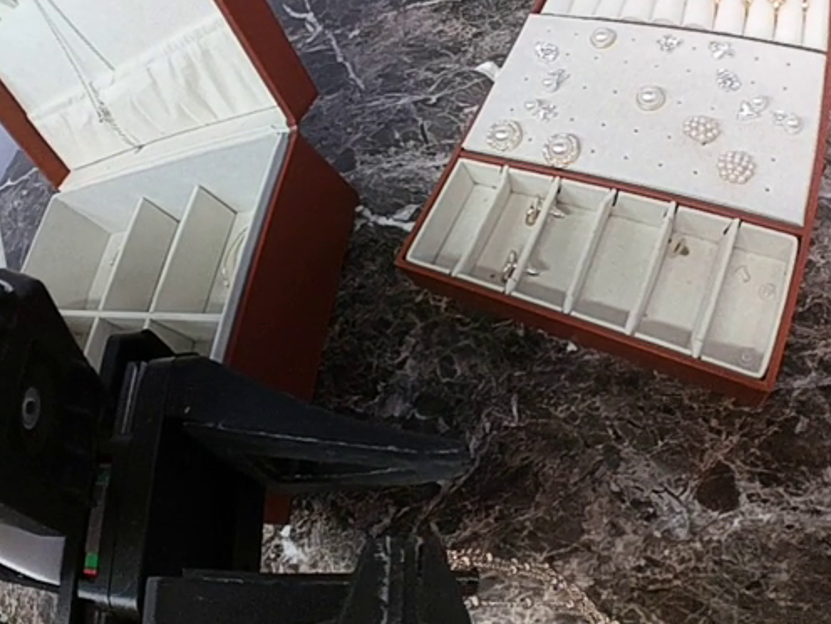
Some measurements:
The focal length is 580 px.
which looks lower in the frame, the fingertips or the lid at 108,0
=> the fingertips
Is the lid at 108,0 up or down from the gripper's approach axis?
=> up
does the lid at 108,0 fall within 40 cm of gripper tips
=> yes
